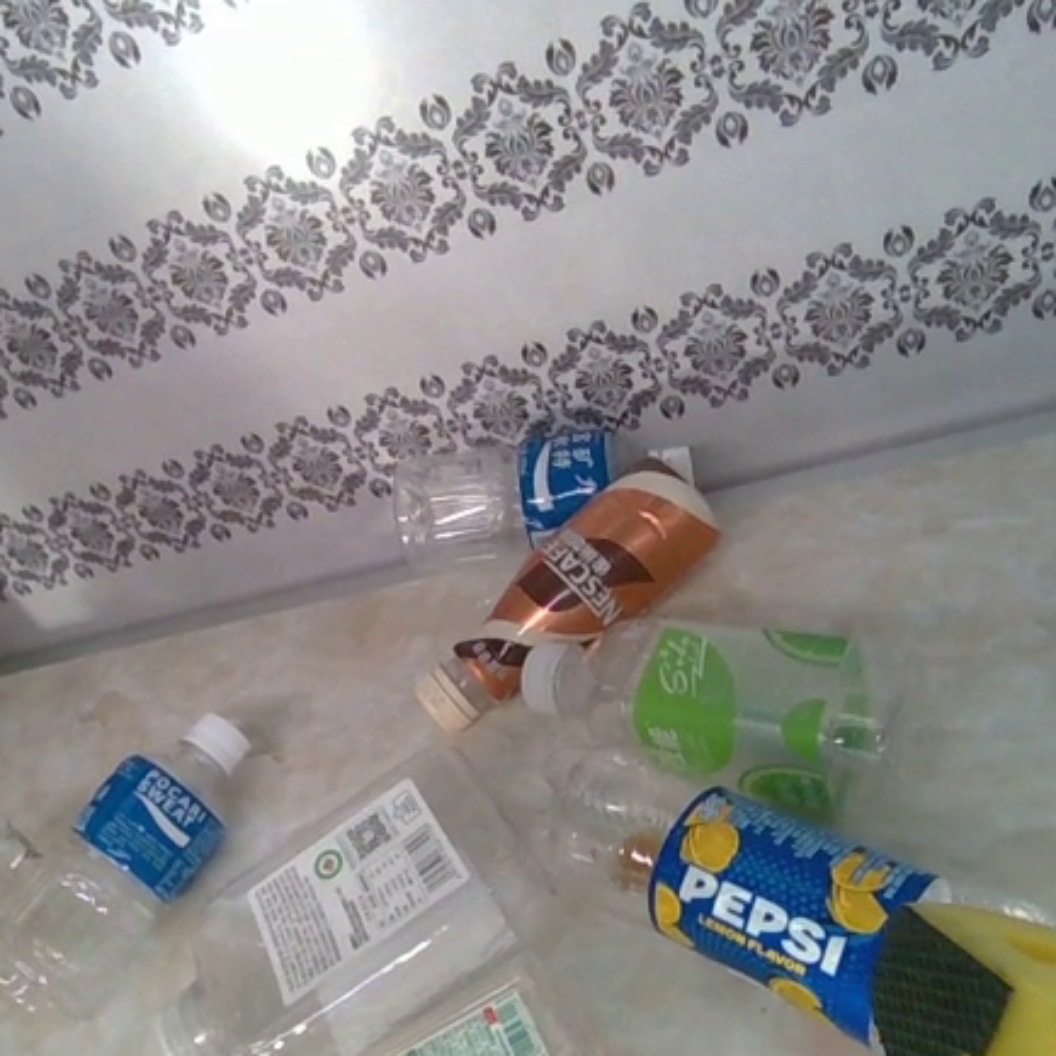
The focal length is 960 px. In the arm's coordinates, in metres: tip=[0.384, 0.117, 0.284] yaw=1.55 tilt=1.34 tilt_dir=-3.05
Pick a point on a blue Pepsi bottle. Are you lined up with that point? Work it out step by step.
Blue Pepsi bottle: pixel (785, 887)
Where the gripper would land, going straight down: below the image
Gap right in the image: about 0.032 m
Gap up in the image: about 0.118 m
Image right, in the arm's axes = (cos(yaw), sin(yaw)) = (cos(1.55), sin(1.55)) = (0.021, 1.000)
Image up, in the arm's axes = (-sin(yaw), cos(yaw)) = (-1.000, 0.021)
Move = gap right * image right + gap up * image up = 0.032 * (0.021, 1.000) + 0.118 * (-1.000, 0.021) = (-0.117, 0.034) m
New position = tip + move = (0.384, 0.117) + (-0.117, 0.034) = (0.267, 0.151) m
Length of the move = sqrt((-0.117)^2 + 0.034^2) = 0.122 m
Lined up (within 0.02 m)? 0.122 >= 0.02, so no
